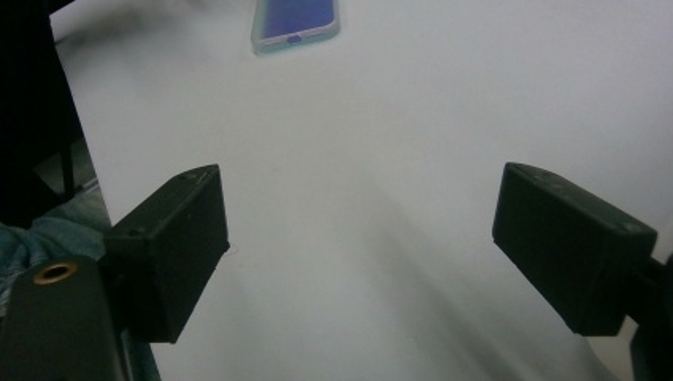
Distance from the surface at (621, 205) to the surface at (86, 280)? 194 millimetres
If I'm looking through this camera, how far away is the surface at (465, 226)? 164 millimetres
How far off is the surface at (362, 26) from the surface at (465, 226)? 188 millimetres
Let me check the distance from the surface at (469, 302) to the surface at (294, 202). 102 millimetres
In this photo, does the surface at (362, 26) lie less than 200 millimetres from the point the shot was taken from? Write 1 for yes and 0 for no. 0
